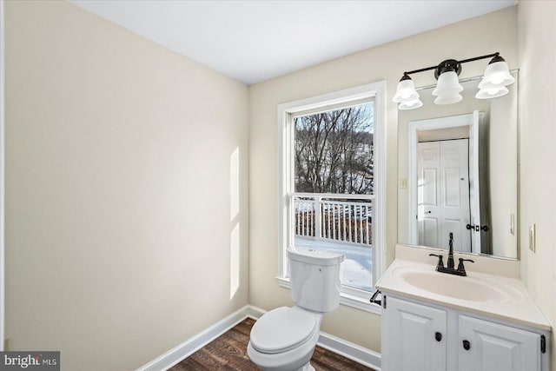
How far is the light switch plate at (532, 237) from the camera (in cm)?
130.0
